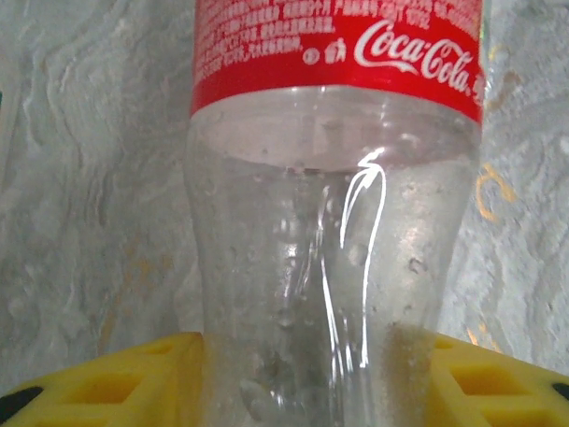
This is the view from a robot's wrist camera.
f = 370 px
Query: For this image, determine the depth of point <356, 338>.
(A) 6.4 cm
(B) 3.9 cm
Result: (A)
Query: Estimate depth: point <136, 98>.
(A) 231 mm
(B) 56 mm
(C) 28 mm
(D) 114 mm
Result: (D)
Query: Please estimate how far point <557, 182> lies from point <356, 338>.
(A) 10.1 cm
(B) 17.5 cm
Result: (A)
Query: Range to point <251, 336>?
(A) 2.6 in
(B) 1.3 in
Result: (A)
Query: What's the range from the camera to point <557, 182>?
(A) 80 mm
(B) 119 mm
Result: (B)
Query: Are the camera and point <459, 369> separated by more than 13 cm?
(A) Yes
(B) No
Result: (B)
